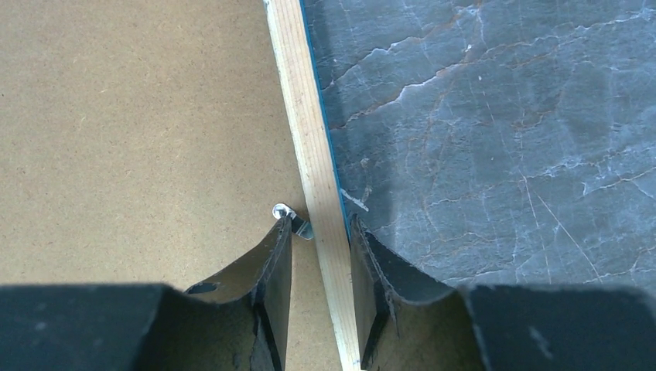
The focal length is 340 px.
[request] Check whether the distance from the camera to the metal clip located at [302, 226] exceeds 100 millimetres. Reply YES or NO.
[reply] YES
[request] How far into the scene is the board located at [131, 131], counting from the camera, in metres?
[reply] Its depth is about 0.156 metres.
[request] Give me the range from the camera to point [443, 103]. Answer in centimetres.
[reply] Its depth is about 15.3 centimetres.
